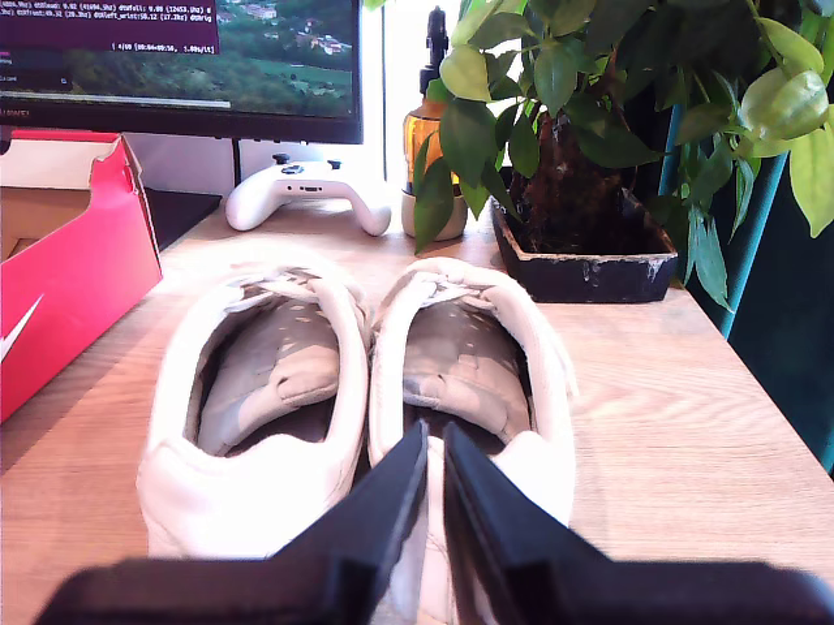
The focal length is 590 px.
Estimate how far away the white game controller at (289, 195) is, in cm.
55.3
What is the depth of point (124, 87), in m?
0.435
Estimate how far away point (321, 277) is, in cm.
26.9
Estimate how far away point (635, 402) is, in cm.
35.2
